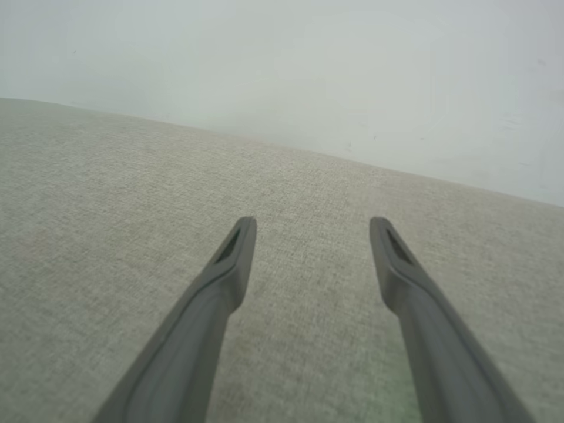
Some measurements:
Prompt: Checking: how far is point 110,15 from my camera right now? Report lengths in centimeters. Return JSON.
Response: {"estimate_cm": 53.7}

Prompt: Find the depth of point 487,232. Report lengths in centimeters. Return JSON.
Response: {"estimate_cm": 16.9}

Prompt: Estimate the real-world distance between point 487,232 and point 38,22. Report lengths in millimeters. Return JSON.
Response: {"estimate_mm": 895}

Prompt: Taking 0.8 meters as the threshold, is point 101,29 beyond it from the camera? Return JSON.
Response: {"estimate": false}

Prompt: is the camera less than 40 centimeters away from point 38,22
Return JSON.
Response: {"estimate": false}

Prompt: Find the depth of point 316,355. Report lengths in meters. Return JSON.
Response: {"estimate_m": 0.102}

